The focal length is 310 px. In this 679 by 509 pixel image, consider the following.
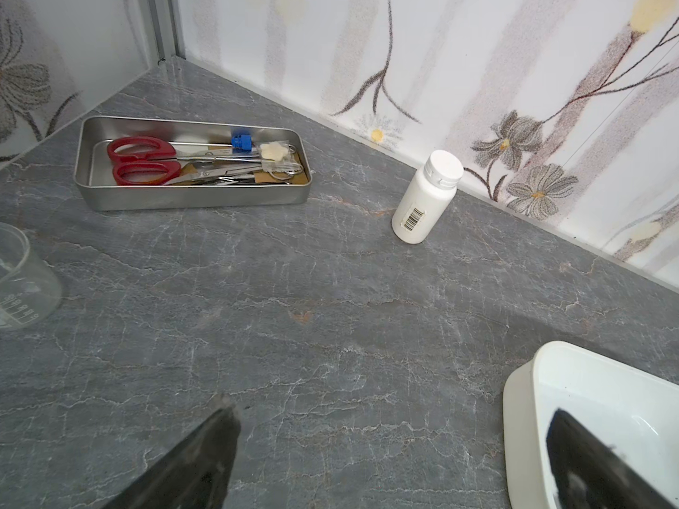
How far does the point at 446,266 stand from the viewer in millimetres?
380

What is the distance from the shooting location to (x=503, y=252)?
422mm

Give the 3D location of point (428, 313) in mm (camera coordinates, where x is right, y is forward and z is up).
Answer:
(101, 338, -61)

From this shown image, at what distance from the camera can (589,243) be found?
0.518 m

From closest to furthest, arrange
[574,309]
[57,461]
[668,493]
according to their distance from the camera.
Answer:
[57,461] < [668,493] < [574,309]

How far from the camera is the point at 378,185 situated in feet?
1.404

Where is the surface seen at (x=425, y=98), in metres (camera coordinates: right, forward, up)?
(0.126, 0.433, 0.212)

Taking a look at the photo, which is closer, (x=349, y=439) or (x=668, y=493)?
(x=349, y=439)

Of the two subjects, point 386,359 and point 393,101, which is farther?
point 393,101

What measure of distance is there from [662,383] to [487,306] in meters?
0.193

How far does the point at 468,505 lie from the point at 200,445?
261 mm

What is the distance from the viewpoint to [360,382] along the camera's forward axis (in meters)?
0.284

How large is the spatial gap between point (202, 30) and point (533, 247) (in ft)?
1.844

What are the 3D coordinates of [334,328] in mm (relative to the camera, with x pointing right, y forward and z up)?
(-2, 305, -65)

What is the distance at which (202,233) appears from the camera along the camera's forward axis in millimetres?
324

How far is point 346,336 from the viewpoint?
0.304 metres

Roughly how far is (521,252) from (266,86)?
44.9 centimetres

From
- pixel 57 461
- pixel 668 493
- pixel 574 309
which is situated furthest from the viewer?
pixel 574 309

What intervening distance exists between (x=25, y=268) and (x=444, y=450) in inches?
13.12

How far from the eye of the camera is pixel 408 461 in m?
0.260

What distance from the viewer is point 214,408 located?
253 mm

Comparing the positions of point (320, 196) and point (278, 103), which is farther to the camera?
point (278, 103)

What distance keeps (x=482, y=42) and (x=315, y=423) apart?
44.1 cm
